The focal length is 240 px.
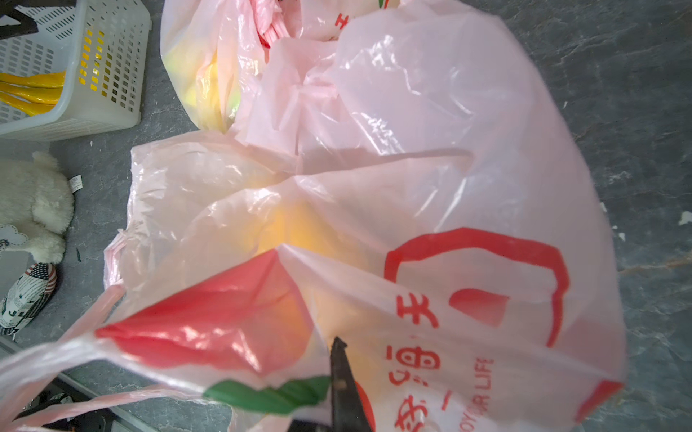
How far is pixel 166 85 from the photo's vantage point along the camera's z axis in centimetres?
38.5

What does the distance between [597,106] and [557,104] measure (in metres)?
0.027

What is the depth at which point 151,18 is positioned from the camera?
409mm

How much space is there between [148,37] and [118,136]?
0.164 meters

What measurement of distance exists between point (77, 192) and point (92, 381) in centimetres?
30.6

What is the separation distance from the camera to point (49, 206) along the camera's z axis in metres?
0.411

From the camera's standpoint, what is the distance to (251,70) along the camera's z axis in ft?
0.586

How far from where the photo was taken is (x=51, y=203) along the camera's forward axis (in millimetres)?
412

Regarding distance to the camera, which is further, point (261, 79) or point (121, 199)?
point (121, 199)

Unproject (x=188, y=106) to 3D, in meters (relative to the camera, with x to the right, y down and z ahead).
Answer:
(-0.146, -0.103, 0.244)

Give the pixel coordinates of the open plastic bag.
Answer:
(449,179)

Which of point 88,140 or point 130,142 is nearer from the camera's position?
point 130,142

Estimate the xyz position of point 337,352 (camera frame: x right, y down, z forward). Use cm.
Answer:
(0.1, 4.0, 7.6)

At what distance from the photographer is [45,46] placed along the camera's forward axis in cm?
47.3

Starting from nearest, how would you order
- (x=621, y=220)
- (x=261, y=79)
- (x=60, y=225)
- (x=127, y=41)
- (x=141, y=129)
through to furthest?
(x=261, y=79) < (x=621, y=220) < (x=127, y=41) < (x=141, y=129) < (x=60, y=225)

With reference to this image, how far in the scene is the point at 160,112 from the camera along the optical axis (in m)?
0.384

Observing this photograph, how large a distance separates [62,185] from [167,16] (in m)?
0.427

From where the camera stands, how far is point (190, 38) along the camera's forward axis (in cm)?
19.6
